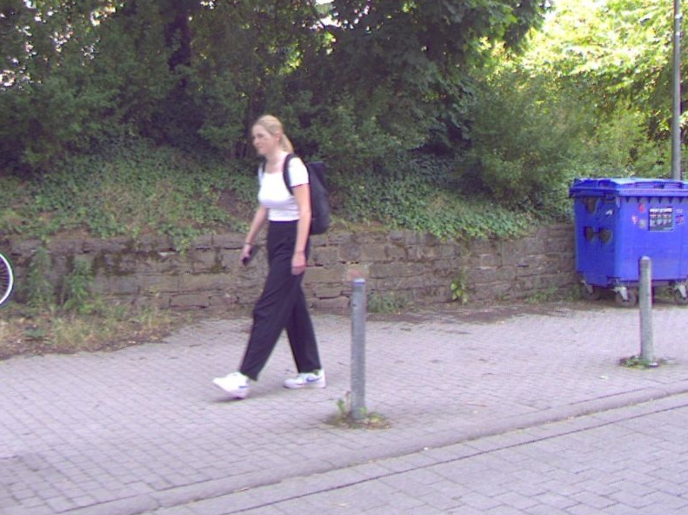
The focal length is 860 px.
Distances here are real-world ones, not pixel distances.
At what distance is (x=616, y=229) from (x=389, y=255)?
254cm

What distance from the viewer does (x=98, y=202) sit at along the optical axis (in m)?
7.96

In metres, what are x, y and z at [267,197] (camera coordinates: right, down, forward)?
(-0.52, -0.39, 5.86)

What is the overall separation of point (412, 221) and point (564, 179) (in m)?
2.10

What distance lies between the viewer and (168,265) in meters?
7.99

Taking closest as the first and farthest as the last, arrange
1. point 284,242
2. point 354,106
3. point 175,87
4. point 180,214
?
1. point 284,242
2. point 180,214
3. point 354,106
4. point 175,87

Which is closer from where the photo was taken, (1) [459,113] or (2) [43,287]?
(2) [43,287]

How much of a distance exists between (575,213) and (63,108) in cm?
588

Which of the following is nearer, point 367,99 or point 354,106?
point 367,99

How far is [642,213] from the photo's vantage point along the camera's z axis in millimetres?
10208

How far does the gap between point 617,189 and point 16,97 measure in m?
6.44

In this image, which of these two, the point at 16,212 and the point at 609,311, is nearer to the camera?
the point at 16,212

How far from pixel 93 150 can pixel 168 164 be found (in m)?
0.82

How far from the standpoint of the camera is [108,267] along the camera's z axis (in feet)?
25.1

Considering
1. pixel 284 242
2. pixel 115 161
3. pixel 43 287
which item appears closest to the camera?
pixel 284 242

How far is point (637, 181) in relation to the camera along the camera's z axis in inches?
396

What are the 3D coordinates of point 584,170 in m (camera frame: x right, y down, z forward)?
(2.61, -0.96, 10.22)

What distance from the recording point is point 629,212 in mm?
10127

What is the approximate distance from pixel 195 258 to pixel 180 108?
2.72 m

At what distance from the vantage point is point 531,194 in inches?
430

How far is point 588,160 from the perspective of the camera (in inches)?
482

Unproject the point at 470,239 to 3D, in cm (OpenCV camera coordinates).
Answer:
(134, -21, 993)

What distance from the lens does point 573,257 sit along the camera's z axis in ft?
34.3
